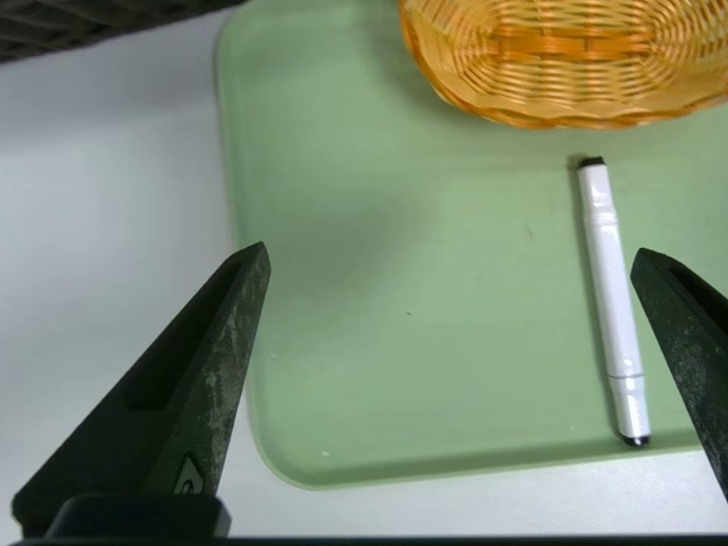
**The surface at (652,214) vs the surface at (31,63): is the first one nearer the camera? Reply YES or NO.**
YES

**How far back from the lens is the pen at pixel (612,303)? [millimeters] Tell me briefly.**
Roughly 242 millimetres from the viewpoint.

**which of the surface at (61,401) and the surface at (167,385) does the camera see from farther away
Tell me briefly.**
I'd go with the surface at (61,401).

